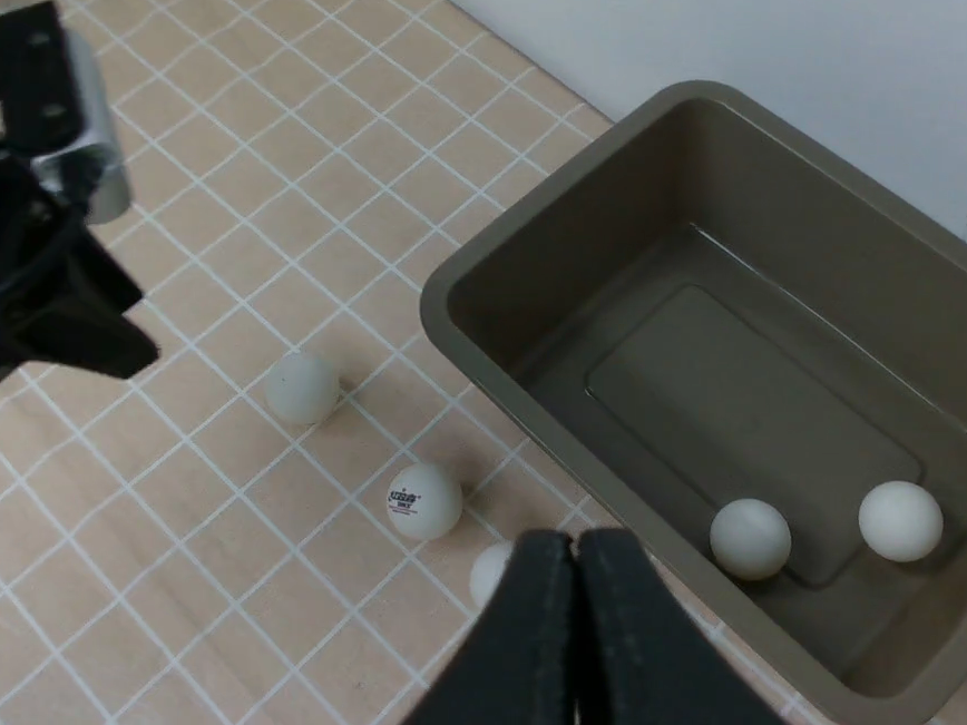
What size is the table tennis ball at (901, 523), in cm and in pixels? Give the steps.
Actual span ≈ 4.0 cm
Edge pixels: (901, 481), (901, 561)
Apparent span = 561 − 481 = 80 px
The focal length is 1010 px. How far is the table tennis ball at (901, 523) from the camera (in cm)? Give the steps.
Distance = focal length × actual span ÷ apparent span = 1010 × 4.0 ÷ 80 = 50.5 cm
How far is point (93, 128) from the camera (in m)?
0.36
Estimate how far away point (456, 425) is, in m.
0.57
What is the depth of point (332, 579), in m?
0.53
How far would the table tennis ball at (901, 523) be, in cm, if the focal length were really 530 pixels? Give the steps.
Distance = focal length × actual span ÷ apparent span = 530 × 4.0 ÷ 80 = 26.5 cm
